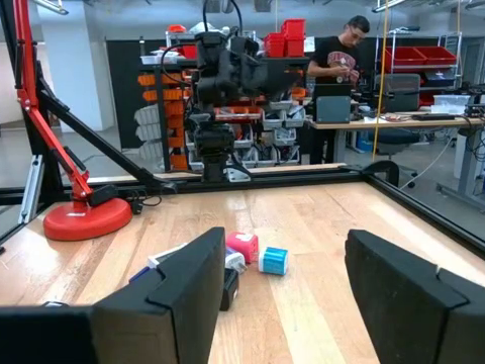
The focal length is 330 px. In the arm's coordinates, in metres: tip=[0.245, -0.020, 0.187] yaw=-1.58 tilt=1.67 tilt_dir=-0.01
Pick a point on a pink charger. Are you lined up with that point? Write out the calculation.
Pink charger: at (241, 242)
Spot straight below the gripper: below the picture
Error right in the picture ≈ -0.031 m
Error up in the picture ≈ 0.311 m
Picture right, in the arm's axes = (cos(yaw), sin(yaw)) = (cos(-1.58), sin(-1.58)) = (-0.009, -1.000)
Picture up, in the arm's axes = (-sin(yaw), cos(yaw)) = (1.000, -0.009)
Move = error right · picture right + error up · picture up = -0.031 · (-0.009, -1.000) + 0.311 · (1.000, -0.009) = (0.311, 0.028) m
New position = tip + move = (0.245, -0.020) + (0.311, 0.028) = (0.556, 0.008) m
Length of the move = √(0.311² + 0.028²) = 0.312 m
Lined up (within 0.02 m)? 0.312 ≥ 0.02, so no
